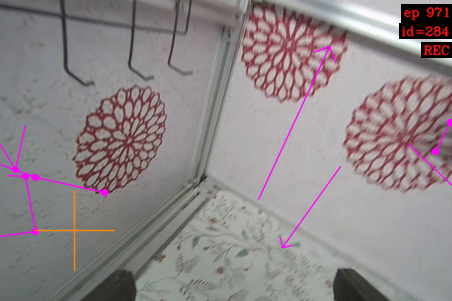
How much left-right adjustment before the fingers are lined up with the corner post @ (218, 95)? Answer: 5.9cm left.
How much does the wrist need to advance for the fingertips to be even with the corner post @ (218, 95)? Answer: 44.1cm.
